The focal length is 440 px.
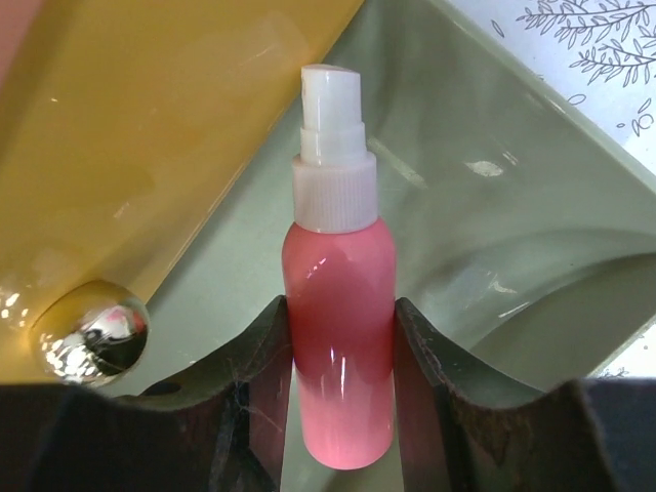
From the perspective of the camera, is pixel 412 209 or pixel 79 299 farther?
pixel 412 209

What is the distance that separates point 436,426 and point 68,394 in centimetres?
5.3

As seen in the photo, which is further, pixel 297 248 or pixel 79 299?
pixel 297 248

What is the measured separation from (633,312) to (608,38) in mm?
126

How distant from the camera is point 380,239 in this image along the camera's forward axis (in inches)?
4.60

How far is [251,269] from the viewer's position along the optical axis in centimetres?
23.5

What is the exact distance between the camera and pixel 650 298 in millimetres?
119

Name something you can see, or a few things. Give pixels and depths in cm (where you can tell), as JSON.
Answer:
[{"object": "drawer", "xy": [533, 236]}, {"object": "pink bottle", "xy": [337, 257], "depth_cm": 11.3}]

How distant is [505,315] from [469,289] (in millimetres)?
19

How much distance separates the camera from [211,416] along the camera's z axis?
5.5cm

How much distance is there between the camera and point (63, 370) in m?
0.090

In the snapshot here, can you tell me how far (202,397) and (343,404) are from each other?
7.0 cm

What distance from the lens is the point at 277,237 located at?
22.8 cm

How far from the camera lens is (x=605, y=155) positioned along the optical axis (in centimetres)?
11.4

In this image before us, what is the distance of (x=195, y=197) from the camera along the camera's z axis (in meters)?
0.109

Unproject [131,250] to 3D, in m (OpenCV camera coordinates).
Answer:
(-0.044, 0.001, 0.100)

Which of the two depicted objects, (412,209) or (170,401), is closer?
(170,401)

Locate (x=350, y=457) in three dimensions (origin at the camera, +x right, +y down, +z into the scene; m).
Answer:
(0.007, 0.066, 0.137)
